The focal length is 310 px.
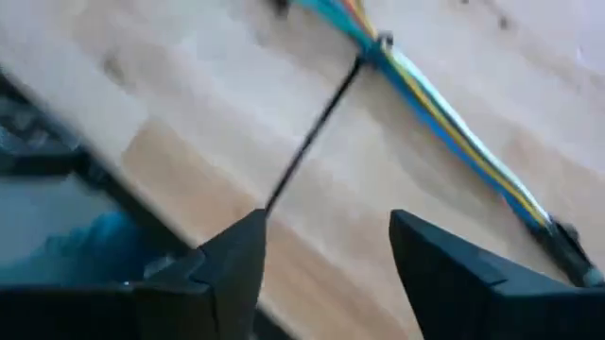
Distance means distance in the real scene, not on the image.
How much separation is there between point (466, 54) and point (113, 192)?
0.251 meters

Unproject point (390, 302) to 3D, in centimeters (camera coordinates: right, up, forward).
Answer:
(5.3, -8.0, 18.4)

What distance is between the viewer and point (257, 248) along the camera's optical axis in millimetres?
87

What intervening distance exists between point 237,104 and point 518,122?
169mm

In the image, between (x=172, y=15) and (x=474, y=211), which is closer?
(x=474, y=211)

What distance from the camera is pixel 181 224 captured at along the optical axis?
0.689 feet

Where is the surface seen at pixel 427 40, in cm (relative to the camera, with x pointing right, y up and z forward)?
(7.4, 7.8, 18.1)

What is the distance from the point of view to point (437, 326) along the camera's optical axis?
0.252 ft

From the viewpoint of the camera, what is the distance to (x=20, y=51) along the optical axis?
23.7 cm

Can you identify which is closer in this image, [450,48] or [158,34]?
[450,48]

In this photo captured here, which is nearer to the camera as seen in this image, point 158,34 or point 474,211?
point 474,211

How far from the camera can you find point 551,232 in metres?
0.165

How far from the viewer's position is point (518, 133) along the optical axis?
17.1cm

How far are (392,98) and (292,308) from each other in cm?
14.5

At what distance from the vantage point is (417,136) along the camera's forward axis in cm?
18.2

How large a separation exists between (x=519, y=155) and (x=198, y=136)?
0.647 ft

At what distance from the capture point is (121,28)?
22.0cm

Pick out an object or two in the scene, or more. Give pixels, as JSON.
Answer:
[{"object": "thin black zip tie", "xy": [317, 132]}]
